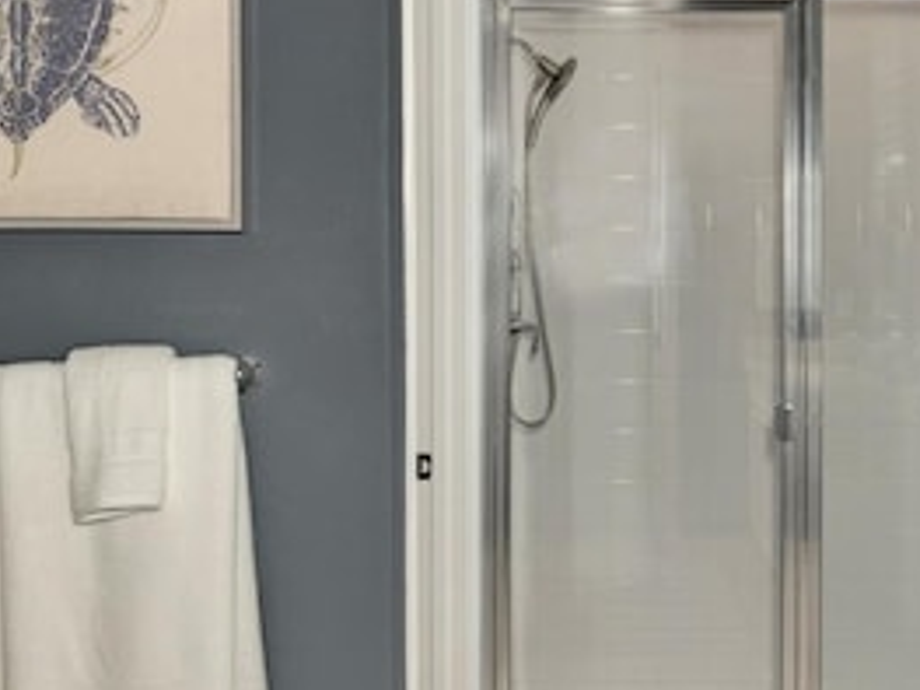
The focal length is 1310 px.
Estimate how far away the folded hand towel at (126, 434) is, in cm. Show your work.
Endpoints: (119, 345), (119, 518)
Actual size ~ 21.3 cm
Size in the image = 518 - 345 = 173 px
Distance = focal length * actual size / size in the image = 1310 * 21.3 / 173 = 161.3 cm
